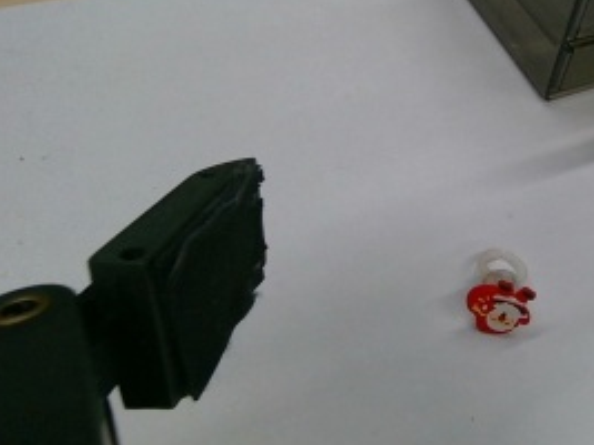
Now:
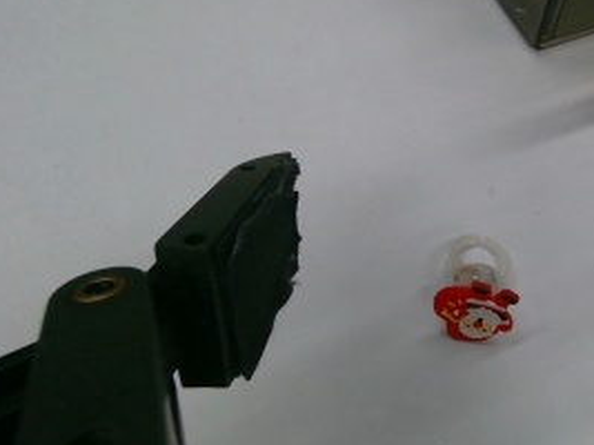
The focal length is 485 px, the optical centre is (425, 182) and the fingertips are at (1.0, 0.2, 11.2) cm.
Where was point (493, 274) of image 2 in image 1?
[513, 278]
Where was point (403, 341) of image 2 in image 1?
[439, 333]
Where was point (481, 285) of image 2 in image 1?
[505, 283]
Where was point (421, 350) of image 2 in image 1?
[452, 342]
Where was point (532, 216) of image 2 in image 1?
[546, 234]
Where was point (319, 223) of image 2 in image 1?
[346, 244]
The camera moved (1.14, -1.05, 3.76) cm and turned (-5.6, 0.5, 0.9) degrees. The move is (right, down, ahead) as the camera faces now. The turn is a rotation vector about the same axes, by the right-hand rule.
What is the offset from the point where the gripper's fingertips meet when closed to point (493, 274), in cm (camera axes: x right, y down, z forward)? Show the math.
Match in image 1: (513, 278)
Lens distortion: small
Corrected for the turn = (513, 278) rotated by (5.6, -0.5, -0.9) degrees = (509, 228)
Shift in y = 228 - 274 = -46 px
Pixels from centre = 228 - 182 = 46 px
Depth = (focal length * move down - pixels from centre * move ahead) / shift = (485 * (-1.05) - 46 * 3.76) / (-46) = (-509.25 - 172.96) / (-46) = -682.21 / (-46) = 14.8 cm
Right of the camera = (x - centre x) * depth / focal length = (493 - 425) * 14.8 / 485 = 2.1 cm
Down from the camera = (y - centre y) * depth / focal length = (274 - 182) * 14.8 / 485 = 2.8 cm
From the fingertips = (right, down, depth) - fingertips = (2.1, 2.8, 14.8) - (1.0, 0.2, 11.2) = (1.1, 2.6, 3.6) cm
Between the fingers? no
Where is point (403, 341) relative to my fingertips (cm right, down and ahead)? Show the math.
Match in image 1: (439, 333)
Lens distortion: small
Corrected for the turn = (439, 333) rotated by (5.6, -0.5, -0.9) degrees = (436, 282)
Shift in y = 282 - 341 = -59 px
Pixels from centre = 282 - 182 = 100 px
Depth = (focal length * move down - pixels from centre * move ahead) / shift = (485 * (-1.05) - 100 * 3.76) / (-59) = (-509.25 - 376) / (-59) = -885.25 / (-59) = 15.0 cm
Right of the camera = (x - centre x) * depth / focal length = (403 - 425) * 15.0 / 485 = -0.7 cm
Down from the camera = (y - centre y) * depth / focal length = (341 - 182) * 15.0 / 485 = 4.9 cm
From the fingertips = (right, down, depth) - fingertips = (-0.7, 4.9, 15.0) - (1.0, 0.2, 11.2) = (-1.7, 4.7, 3.8) cm
Between the fingers? no
